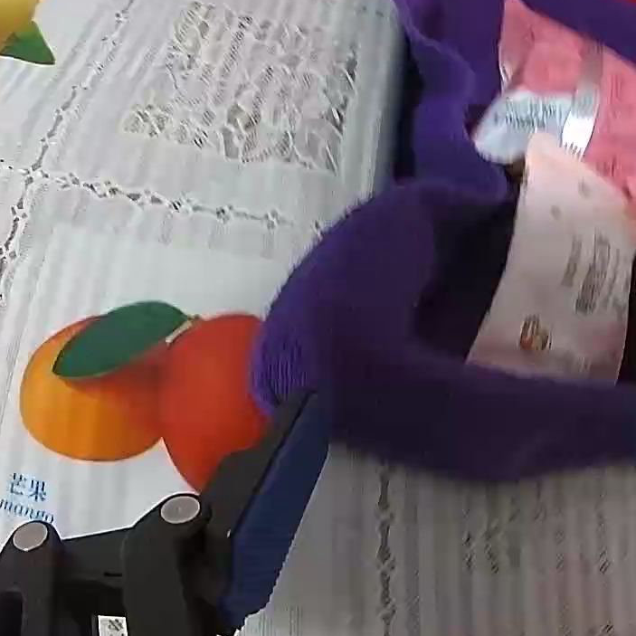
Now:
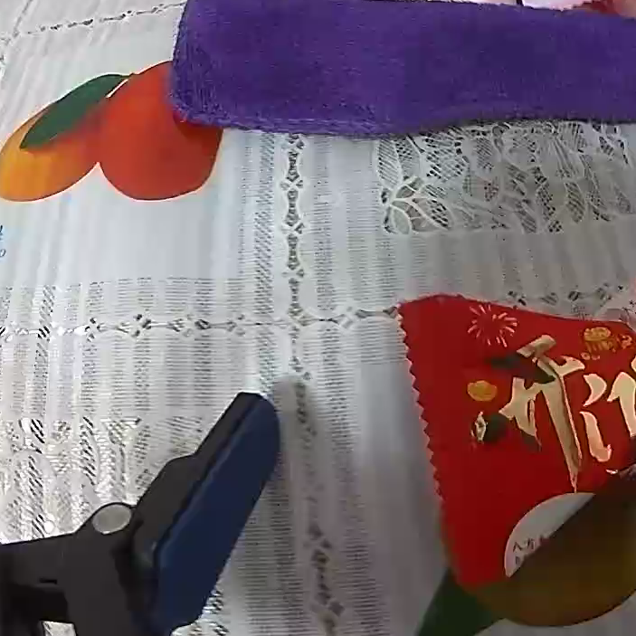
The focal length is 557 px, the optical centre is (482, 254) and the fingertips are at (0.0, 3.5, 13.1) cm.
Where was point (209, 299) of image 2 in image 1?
[304, 626]
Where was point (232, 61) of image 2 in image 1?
[341, 397]
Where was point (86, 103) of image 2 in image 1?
[137, 338]
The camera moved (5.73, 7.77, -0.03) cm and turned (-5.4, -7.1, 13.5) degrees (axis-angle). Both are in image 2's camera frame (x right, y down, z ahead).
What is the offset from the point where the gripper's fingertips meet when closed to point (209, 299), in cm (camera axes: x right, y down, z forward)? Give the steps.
Match in image 1: (304, 626)
Lens distortion: too large to triangulate
Depth ≈ 12.2 cm
Right of the camera ≈ -6.6 cm
Down from the camera ≈ 1.1 cm
From the fingertips = (right, down, depth) − fingertips = (-6.6, 1.1, 12.2) − (0.0, 3.5, 13.1) = (-6.6, -2.4, -0.9) cm
Would the fingertips close on that exact spot? no
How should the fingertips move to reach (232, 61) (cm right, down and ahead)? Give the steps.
Match in image 1: (341, 397)
Lens distortion: too large to triangulate
Depth ≈ 13.4 cm
Right of the camera ≈ -6.8 cm
Down from the camera ≈ -5.2 cm
From the fingertips = (right, down, depth) − fingertips = (-6.8, -5.2, 13.4) − (0.0, 3.5, 13.1) = (-6.8, -8.7, 0.3) cm
Would the fingertips close on that exact spot? no
